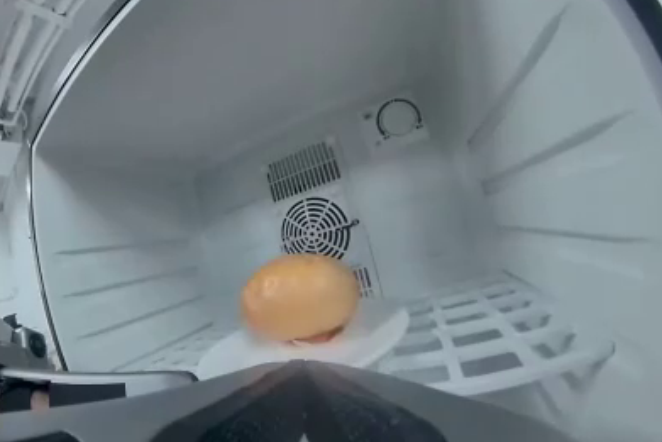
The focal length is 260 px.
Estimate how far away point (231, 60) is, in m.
0.169
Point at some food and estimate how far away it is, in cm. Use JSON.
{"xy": [302, 297], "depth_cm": 16.8}
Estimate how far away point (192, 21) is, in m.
0.125
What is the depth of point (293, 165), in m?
0.294
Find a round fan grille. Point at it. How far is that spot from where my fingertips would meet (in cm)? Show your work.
Where the fingertips would meet: at (292, 354), depth ≈ 10.7 cm
Round fan grille: at (312, 227), depth ≈ 28.6 cm
Forward = object depth − fingertip depth = 28.6 − 10.7 = 17.9 cm
Right of the fingertips ≈ 1.2 cm
Down from the fingertips ≈ -6.0 cm
Straight-line distance = √(forward² + right² + down²) = √(17.9² + 1.2² + (-6.0)²) = 18.9 cm
